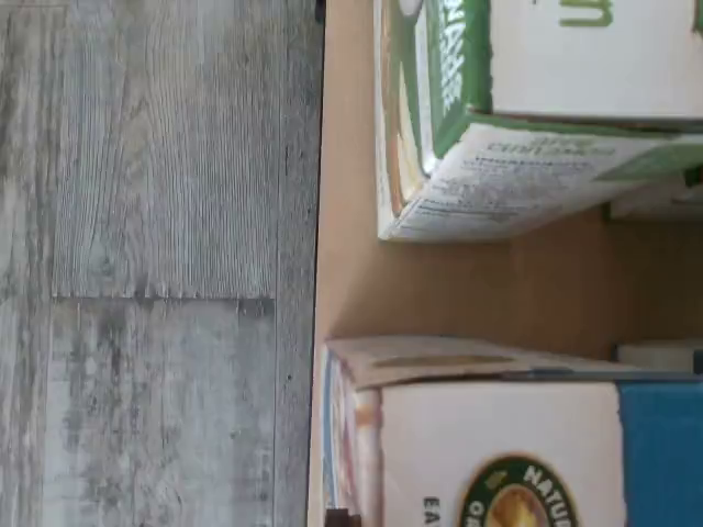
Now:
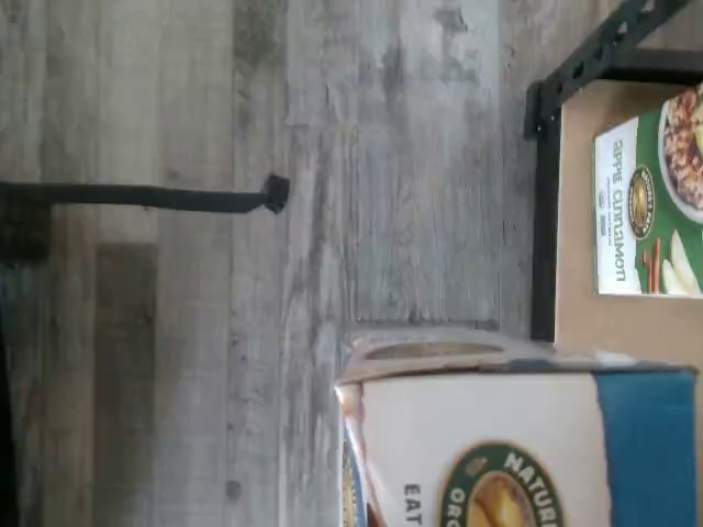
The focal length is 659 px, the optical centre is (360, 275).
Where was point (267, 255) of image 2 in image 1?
out of view
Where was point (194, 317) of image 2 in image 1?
out of view
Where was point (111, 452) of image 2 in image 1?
out of view
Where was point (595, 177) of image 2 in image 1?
[374, 43]
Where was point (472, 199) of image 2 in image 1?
[239, 112]
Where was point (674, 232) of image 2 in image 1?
[397, 60]
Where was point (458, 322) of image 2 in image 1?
[212, 299]
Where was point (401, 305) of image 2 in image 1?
[122, 274]
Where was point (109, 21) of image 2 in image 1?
out of view
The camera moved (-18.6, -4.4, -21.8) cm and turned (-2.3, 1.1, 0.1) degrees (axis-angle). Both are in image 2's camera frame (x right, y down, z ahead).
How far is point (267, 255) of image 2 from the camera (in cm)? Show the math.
Match in image 1: out of view, so can't triangulate
Depth ≈ 60.9 cm
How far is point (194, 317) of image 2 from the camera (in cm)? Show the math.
Match in image 1: out of view, so can't triangulate
Depth ≈ 60.5 cm
